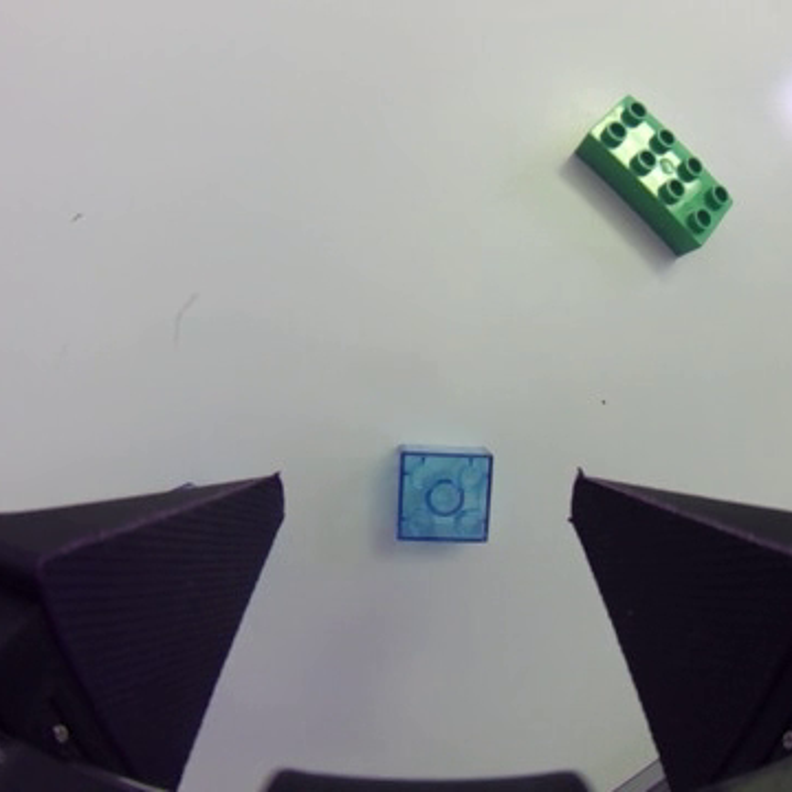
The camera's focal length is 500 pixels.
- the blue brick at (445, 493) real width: 3.0cm
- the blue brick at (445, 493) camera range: 16.2cm
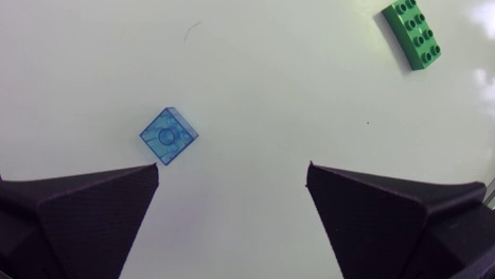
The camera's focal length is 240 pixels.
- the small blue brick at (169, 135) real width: 3.4cm
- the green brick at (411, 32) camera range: 15.6cm
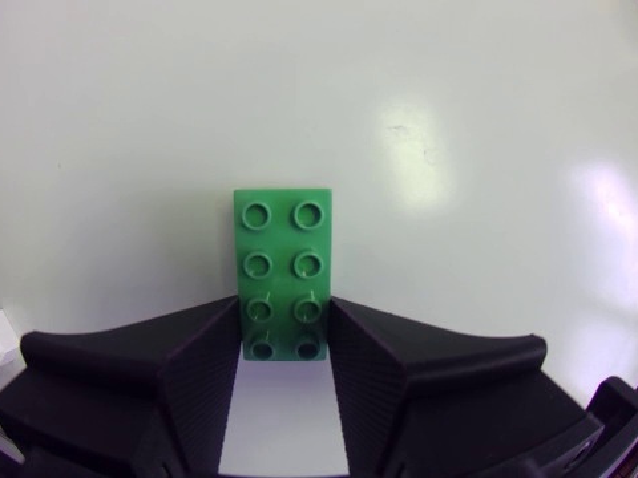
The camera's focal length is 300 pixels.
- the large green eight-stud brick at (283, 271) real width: 3.3cm
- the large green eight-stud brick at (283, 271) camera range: 10.6cm
